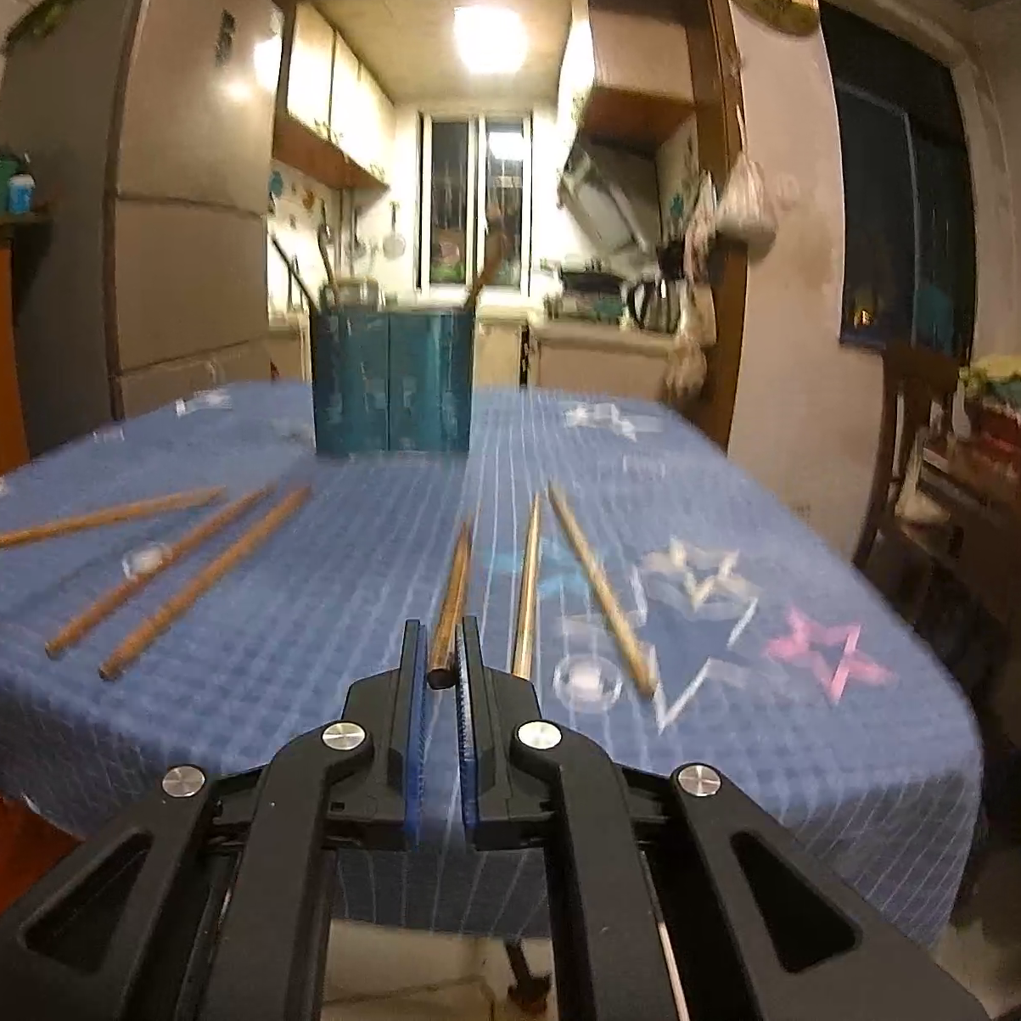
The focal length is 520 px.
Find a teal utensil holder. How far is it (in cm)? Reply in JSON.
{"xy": [393, 381], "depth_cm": 45.4}
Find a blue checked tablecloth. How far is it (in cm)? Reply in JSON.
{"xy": [287, 623], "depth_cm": 23.9}
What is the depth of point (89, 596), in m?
0.24
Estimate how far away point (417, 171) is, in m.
3.12
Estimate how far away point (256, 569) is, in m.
0.29
